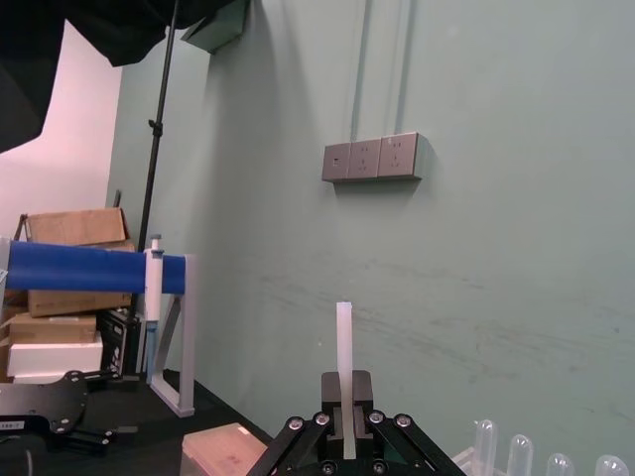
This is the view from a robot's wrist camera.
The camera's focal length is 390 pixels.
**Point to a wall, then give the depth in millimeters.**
(476, 278), 692 mm

